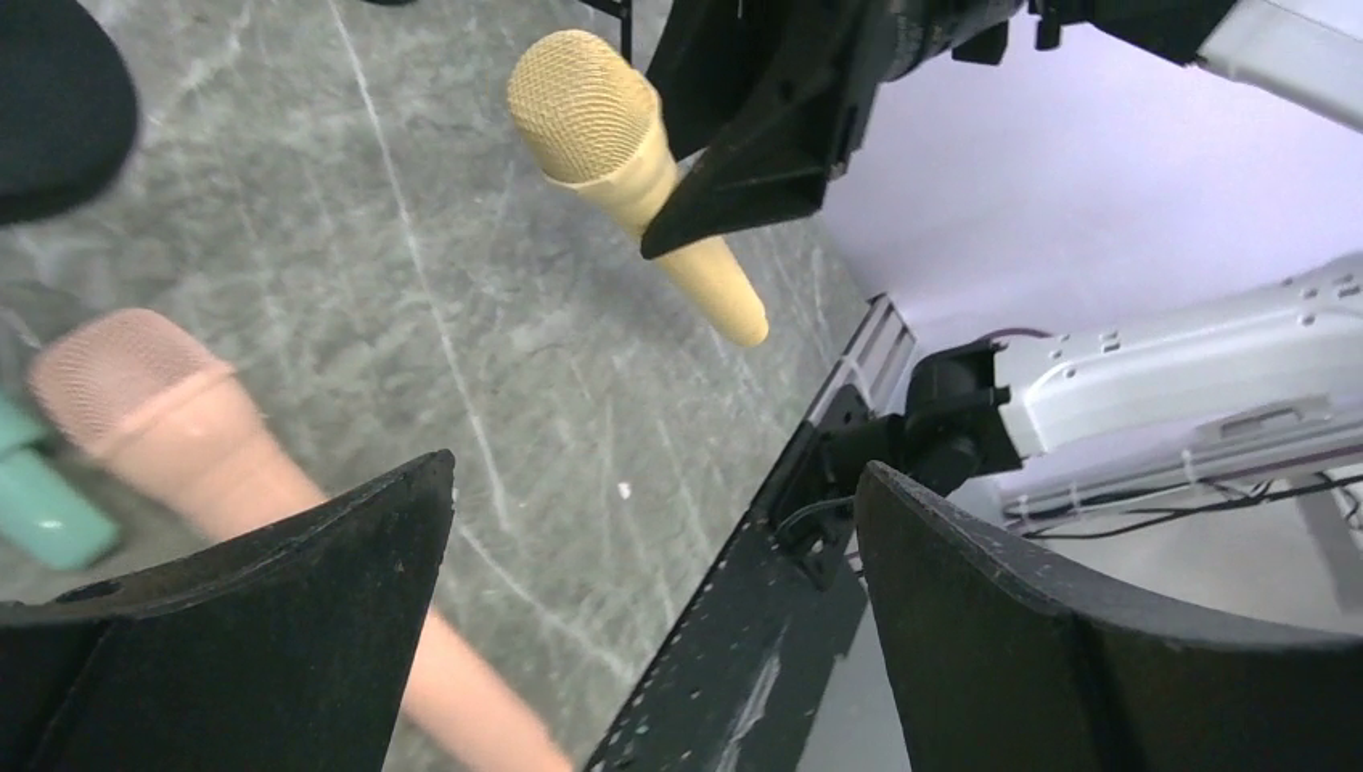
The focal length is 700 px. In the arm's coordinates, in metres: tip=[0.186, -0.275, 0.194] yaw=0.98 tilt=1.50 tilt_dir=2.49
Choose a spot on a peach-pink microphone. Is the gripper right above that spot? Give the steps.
Peach-pink microphone: at (143, 398)
Where the gripper would land: (321, 626)
Offset right in the image ≈ -0.083 m
Offset up in the image ≈ 0.041 m
Image right, in the arm's axes = (cos(yaw), sin(yaw)) = (cos(0.98), sin(0.98)) = (0.557, 0.830)
Image up, in the arm's axes = (-sin(yaw), cos(yaw)) = (-0.830, 0.557)
Move = offset right × image right + offset up × image up = -0.083 × (0.557, 0.830) + 0.041 × (-0.830, 0.557) = (-0.080, -0.046) m
Target = tip + move = (0.186, -0.275) + (-0.080, -0.046) = (0.106, -0.321) m
Distance to move = √((-0.080)² + (-0.046)²) = 0.092 m
Lined up (within 0.02 m)? 0.092 ≥ 0.02, so no
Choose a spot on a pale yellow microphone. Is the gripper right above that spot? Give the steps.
Pale yellow microphone: at (584, 103)
Where the gripper would land: (321, 626)
Offset right in the image ≈ -0.019 m, after correcting for the viewing angle (in raw pixels, the point is right of the landing spot)
Offset up in the image ≈ 0.131 m
Image right, in the arm's axes = (cos(yaw), sin(yaw)) = (cos(0.98), sin(0.98)) = (0.557, 0.830)
Image up, in the arm's axes = (-sin(yaw), cos(yaw)) = (-0.830, 0.557)
Move = offset right × image right + offset up × image up = -0.019 × (0.557, 0.830) + 0.131 × (-0.830, 0.557) = (-0.119, 0.057) m
Target = tip + move = (0.186, -0.275) + (-0.119, 0.057) = (0.067, -0.218) m
Distance to move = √((-0.119)² + 0.057²) = 0.132 m
Lined up (within 0.02 m)? 0.132 ≥ 0.02, so no
